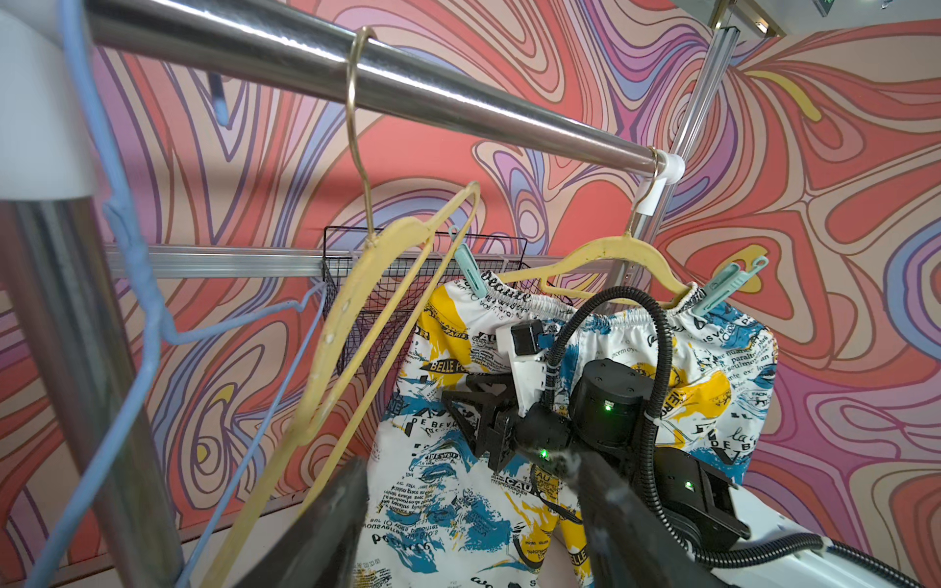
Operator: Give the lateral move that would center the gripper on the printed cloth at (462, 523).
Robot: left 1.4 centimeters
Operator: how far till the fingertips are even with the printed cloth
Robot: 21.0 centimeters
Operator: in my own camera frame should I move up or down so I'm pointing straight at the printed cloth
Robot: down
